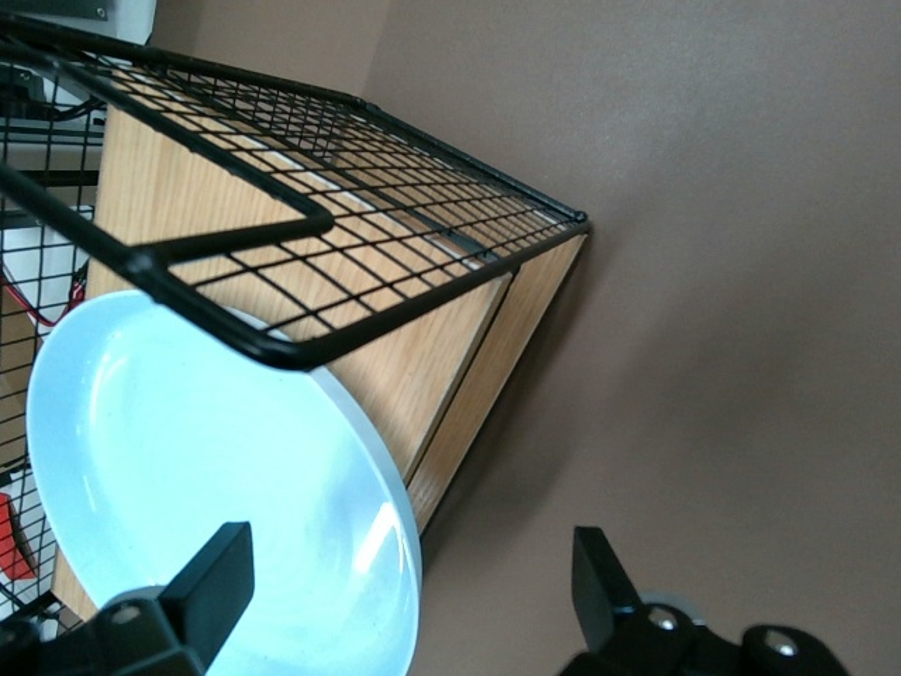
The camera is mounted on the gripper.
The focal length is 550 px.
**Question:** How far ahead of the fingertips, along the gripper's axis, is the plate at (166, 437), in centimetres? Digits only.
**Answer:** 6.1

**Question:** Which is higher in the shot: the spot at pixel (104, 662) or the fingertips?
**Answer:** the fingertips

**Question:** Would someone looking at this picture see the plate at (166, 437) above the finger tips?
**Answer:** yes

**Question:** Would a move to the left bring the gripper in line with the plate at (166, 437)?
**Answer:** yes

